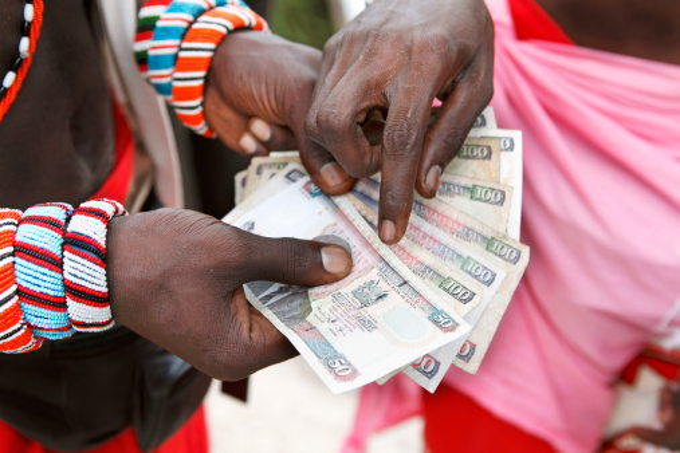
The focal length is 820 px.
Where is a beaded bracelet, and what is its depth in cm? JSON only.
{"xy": [42, 270], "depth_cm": 44.6}
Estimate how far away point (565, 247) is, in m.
0.617
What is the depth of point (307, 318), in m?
0.534
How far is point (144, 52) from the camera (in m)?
0.616
